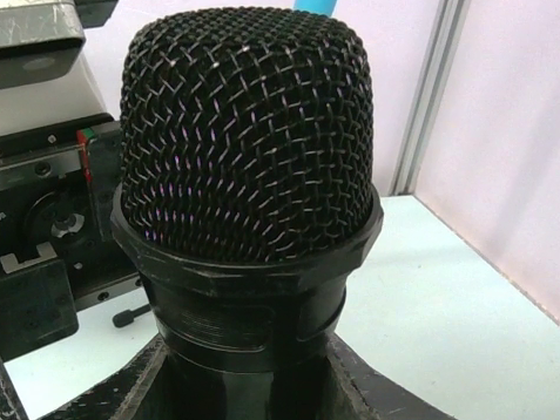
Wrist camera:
Query: What's the straight-line gap from fingertip to the black grille? Give it in millimetres.
Result: around 88mm
Query: Is the gap between the fingertips and the black microphone smaller than 130mm?
Result: yes
